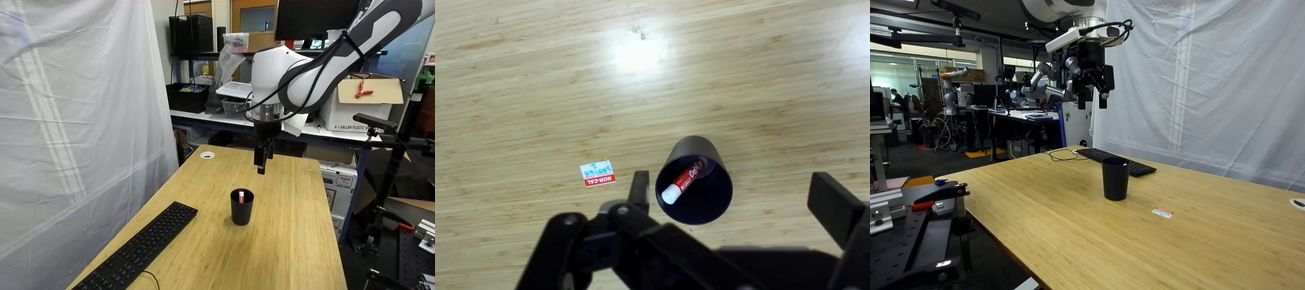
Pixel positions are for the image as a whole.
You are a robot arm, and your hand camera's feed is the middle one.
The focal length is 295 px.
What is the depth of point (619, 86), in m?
0.42
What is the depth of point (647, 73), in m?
0.42
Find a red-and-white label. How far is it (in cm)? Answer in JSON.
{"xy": [598, 174], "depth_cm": 47.0}
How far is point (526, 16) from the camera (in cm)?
40.4
